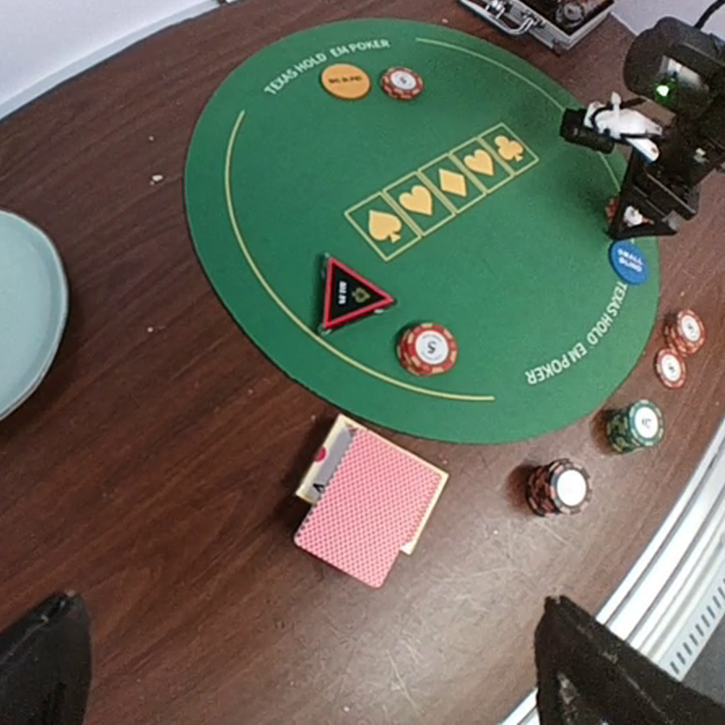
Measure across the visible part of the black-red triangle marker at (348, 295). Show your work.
Actual size ~ 5.4 cm
Opposite edges: (324, 294), (392, 298)
Size in pixels = sqrt((392 - 324)**2 + (298 - 294)**2) = 68 px
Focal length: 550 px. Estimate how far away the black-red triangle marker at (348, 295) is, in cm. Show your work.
Depth = focal length * actual size / size in pixels = 550 * 5.4 / 68 = 43.7 cm
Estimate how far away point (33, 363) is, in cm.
37.6
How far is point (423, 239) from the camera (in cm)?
45.7
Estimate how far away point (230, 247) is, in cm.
43.4
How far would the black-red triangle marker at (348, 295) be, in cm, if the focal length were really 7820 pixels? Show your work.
Depth = focal length * actual size / size in pixels = 7820 * 5.4 / 68 = 621.0 cm
